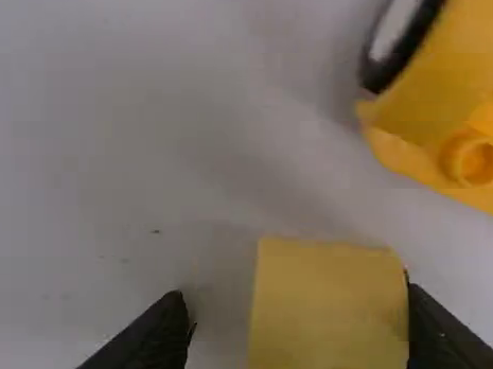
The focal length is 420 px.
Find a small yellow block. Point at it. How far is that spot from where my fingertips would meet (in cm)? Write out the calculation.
Where the fingertips would meet: pixel (293, 309), depth ≈ 9.5 cm
Small yellow block: pixel (327, 315), depth ≈ 7.8 cm
Ahead = object depth − fingertip depth = 7.8 − 9.5 = -1.7 cm
Right of the fingertips ≈ 0.6 cm
Down from the fingertips ≈ -0.5 cm
Total distance = √(ahead² + right² + down²) = √((-1.7)² + 0.6² + (-0.5)²) = 1.9 cm
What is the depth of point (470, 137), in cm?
6.5
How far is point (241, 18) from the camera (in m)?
0.08
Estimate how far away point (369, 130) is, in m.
0.07
